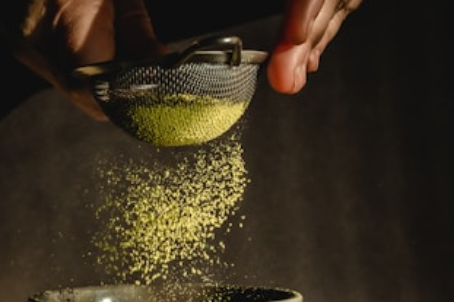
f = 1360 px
Along whichever side is longest, how long is the strainer mesh screen @ 177,83?
=> About 70 mm.
